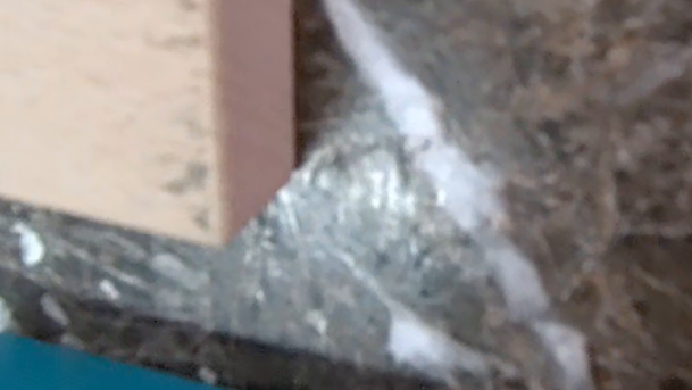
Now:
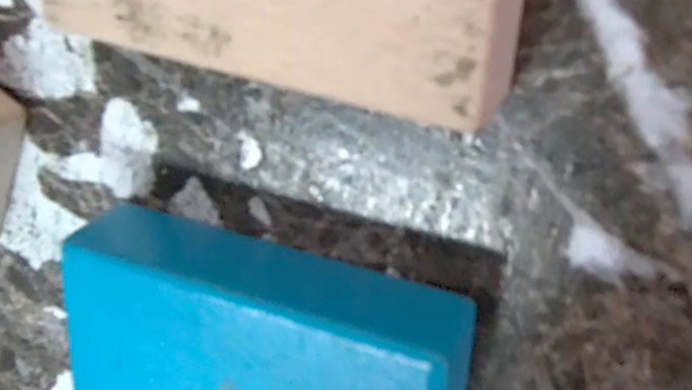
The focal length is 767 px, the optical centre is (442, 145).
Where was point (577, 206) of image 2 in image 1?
[392, 297]
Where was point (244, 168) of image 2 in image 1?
[28, 264]
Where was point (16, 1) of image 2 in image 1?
out of view
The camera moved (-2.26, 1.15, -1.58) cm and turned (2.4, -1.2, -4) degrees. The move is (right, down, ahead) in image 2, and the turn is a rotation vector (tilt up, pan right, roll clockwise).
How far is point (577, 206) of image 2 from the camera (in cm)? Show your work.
In image 1: (392, 297)
Lens distortion: small, but non-square pixels can throw off triangulation
Depth ≈ 10.0 cm
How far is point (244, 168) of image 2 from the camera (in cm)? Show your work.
In image 1: (28, 264)
Lens distortion: small, but non-square pixels can throw off triangulation
Depth ≈ 11.6 cm
